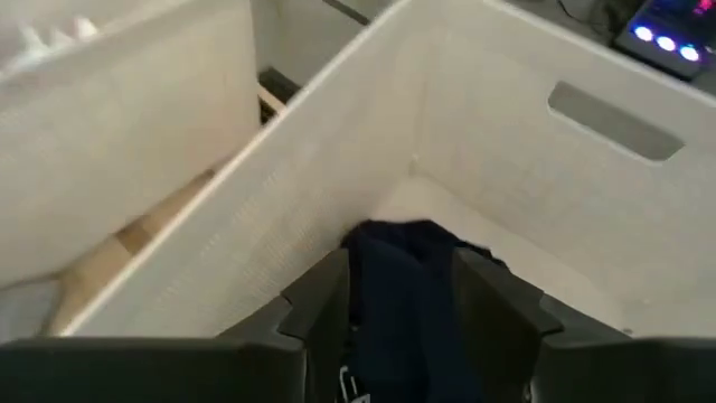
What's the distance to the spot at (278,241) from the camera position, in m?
roughly 0.256 m

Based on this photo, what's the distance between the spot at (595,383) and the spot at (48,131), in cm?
roughly 35.6 cm

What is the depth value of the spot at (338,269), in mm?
roughly 88 mm

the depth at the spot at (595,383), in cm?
roughly 4.6 cm

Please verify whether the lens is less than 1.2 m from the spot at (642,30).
no

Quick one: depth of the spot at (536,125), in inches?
roughly 10.6 in

